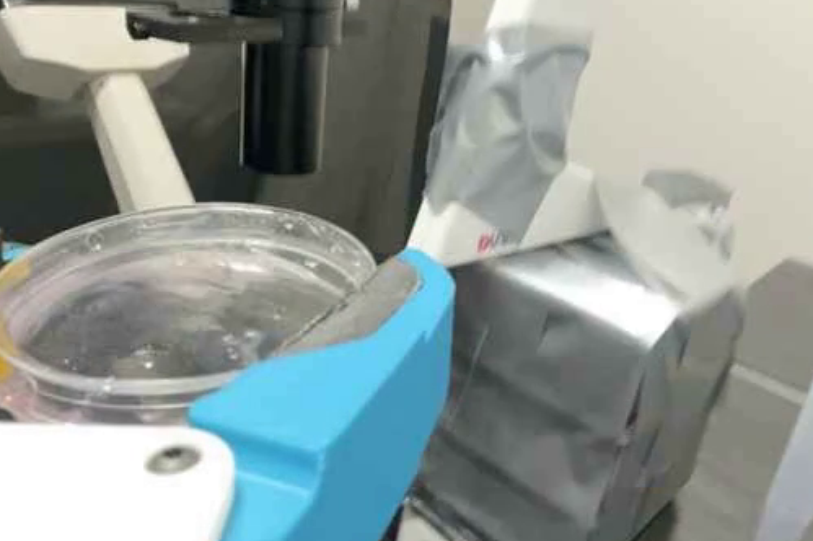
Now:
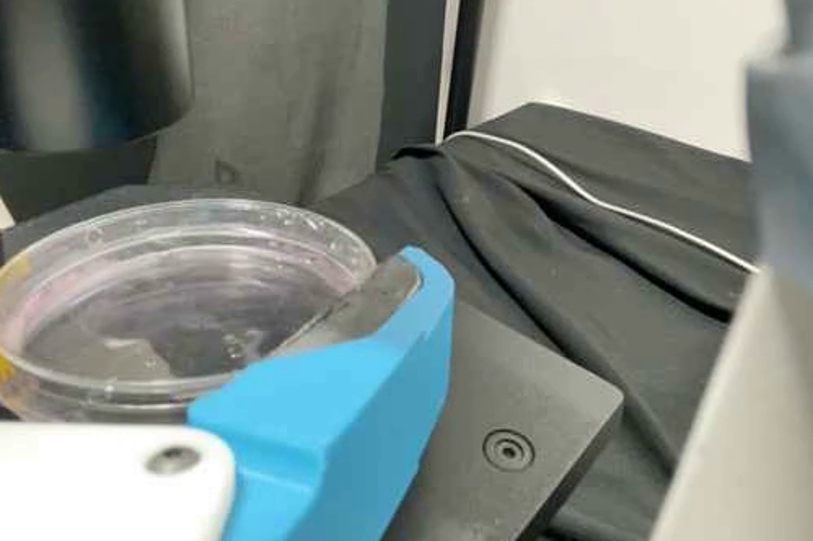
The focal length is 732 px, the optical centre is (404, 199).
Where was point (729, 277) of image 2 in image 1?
hidden
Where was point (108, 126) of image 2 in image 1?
[295, 165]
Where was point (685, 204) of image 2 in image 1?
hidden
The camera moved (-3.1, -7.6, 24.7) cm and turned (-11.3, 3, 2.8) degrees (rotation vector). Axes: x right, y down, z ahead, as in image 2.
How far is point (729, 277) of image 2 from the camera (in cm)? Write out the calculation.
Same point in image 1: hidden, so can't triangulate
Estimated depth: about 52.2 cm
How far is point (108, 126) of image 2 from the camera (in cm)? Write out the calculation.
Same point in image 1: (295, 165)
Lens distortion: small
Corrected for the turn = (295, 165) rotated by (11.3, -3, -2.8) degrees = (246, 23)
Parallax in x = 246 - 108 = 138 px
Pixels from centre = 246 - 404 = -158 px
Depth = (focal length * move right - pixels from centre * move ahead) / parallax = (732 * (-3.1) - (-158) * 24.7) / 138 = (-2269.2 - (-3902.6)) / 138 = 1633.4 / 138 = 11.8 cm
